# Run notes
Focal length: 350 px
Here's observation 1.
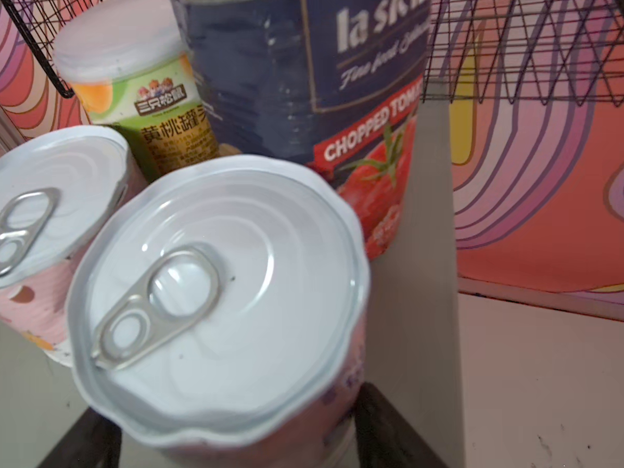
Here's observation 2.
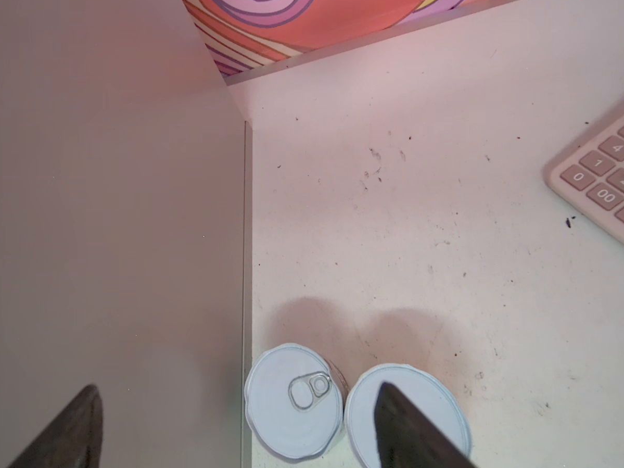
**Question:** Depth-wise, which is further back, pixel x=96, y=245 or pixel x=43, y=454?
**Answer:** pixel x=96, y=245

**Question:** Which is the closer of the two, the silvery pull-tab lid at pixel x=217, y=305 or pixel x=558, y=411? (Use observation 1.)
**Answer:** the silvery pull-tab lid at pixel x=217, y=305

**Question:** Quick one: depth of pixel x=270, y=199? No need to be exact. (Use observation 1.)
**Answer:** 96 millimeters

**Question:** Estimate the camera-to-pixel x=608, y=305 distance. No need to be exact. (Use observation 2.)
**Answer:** 324 millimeters

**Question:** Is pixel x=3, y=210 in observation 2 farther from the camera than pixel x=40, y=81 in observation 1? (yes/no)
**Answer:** no

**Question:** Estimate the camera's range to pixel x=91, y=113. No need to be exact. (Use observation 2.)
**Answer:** 155 millimeters

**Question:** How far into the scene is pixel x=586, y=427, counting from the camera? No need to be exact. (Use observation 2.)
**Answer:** 302 millimeters

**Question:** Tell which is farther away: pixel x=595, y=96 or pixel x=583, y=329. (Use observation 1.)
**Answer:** pixel x=583, y=329

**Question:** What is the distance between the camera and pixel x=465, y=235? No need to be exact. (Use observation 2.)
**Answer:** 359 millimeters

